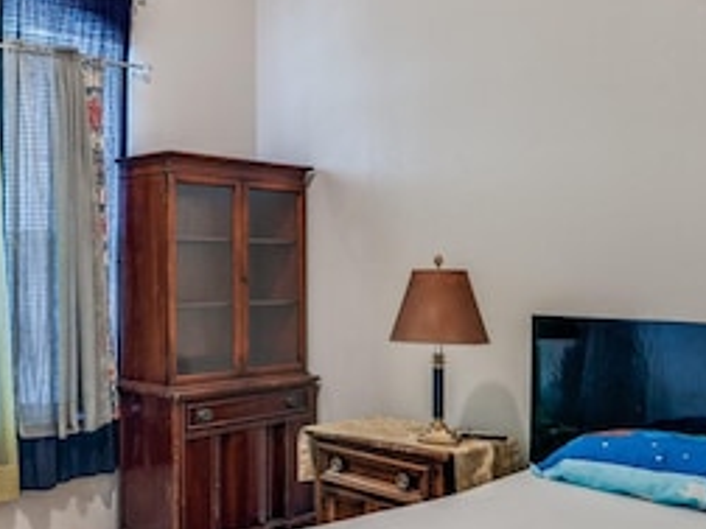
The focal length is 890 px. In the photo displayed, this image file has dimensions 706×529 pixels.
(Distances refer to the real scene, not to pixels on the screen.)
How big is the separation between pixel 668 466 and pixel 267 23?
2690mm

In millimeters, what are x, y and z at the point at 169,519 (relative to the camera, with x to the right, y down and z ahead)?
(-732, 1012, 3457)

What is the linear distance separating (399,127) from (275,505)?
5.57 ft

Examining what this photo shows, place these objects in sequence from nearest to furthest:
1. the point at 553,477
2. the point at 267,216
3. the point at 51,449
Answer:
1. the point at 553,477
2. the point at 51,449
3. the point at 267,216

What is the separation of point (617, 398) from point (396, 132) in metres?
1.38

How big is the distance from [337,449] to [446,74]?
59.9 inches

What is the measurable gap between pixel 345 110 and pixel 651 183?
1.36 m

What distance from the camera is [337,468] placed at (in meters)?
3.34

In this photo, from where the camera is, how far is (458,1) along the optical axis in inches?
142

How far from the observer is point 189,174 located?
357 cm

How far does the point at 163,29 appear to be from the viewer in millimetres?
3925

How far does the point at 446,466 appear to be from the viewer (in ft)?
10.1

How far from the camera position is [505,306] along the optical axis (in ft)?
11.4

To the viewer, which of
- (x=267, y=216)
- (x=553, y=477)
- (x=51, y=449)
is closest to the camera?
(x=553, y=477)

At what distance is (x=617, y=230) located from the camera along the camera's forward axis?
3.21 meters

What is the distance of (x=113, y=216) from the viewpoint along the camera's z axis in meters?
3.64

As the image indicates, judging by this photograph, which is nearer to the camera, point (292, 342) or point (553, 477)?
point (553, 477)

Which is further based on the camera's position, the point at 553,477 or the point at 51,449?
the point at 51,449

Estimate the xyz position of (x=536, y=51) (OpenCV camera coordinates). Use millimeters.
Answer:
(628, -768, 3409)

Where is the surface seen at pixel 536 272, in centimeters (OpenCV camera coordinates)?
(62, 3, 340)

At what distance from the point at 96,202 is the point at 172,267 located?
1.34ft

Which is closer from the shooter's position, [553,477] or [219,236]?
[553,477]

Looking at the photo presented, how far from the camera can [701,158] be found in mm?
3034
